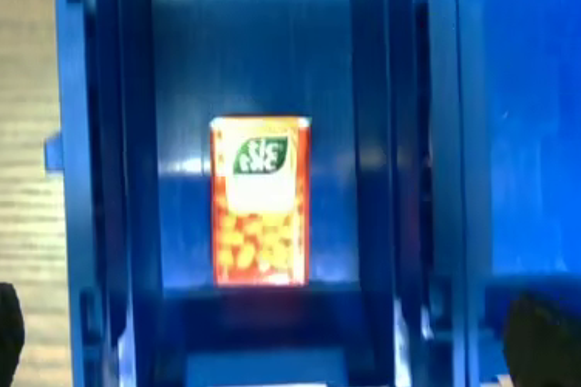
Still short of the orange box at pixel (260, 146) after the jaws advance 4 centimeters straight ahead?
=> Yes
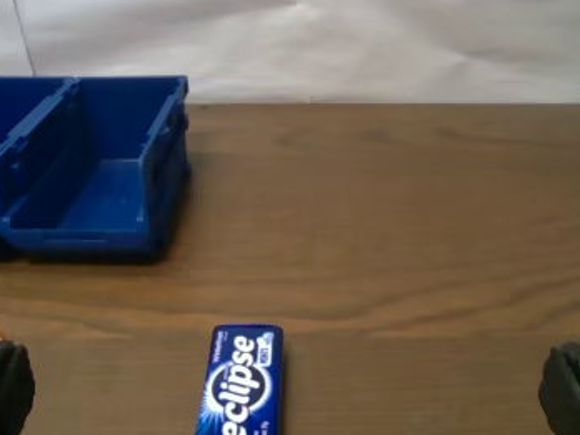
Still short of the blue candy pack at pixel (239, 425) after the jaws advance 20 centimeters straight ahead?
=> No
